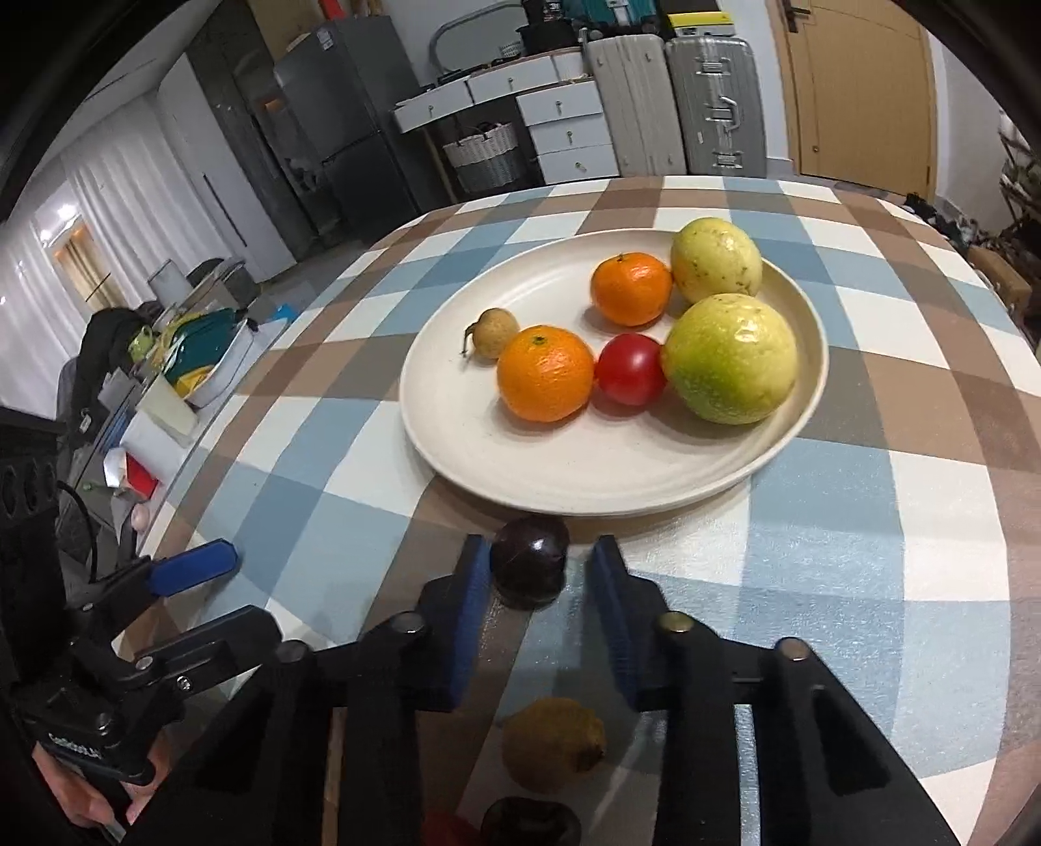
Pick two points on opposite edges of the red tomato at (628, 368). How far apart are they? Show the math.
Physical span ≈ 3.0 cm
Edges: (623, 333), (635, 406)
Apparent span = √((635 - 623)² + (406 - 333)²) = 74 px
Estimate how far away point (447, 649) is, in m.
0.07
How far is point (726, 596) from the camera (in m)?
0.11
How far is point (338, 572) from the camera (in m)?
0.16
